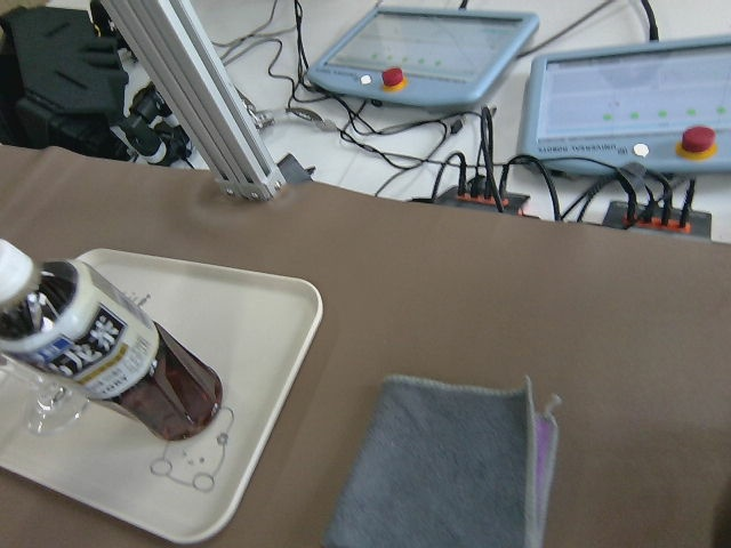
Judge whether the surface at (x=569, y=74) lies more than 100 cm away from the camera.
no

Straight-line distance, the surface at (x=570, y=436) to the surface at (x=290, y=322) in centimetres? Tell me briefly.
I get 24.1 cm.

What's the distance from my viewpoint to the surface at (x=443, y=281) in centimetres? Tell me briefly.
45.5 cm.

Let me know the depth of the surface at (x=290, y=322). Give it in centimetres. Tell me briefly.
Around 46.5 cm.

